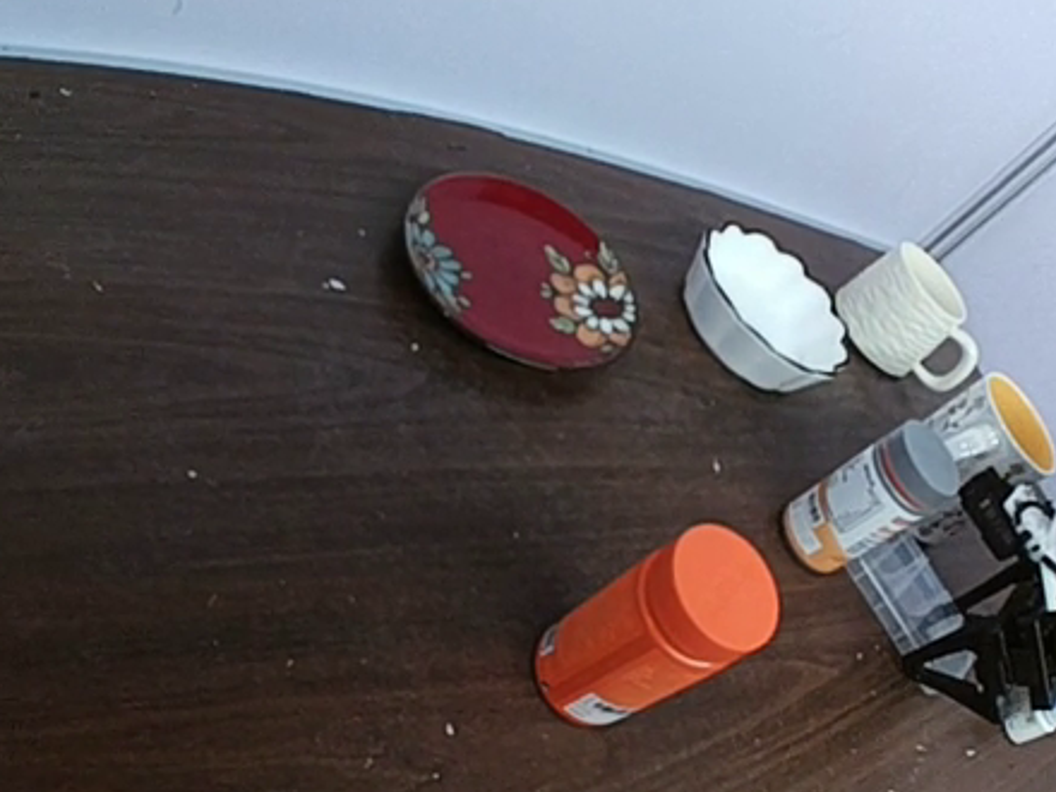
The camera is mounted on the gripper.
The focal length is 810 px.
the orange bottle at [699, 606] measured width (millimeters) ... 52
the red plate at [512, 265] or the orange bottle at [699, 606] in front ... orange bottle
the orange bottle at [699, 606] to the red plate at [512, 265] straight line (millimeters) ... 279
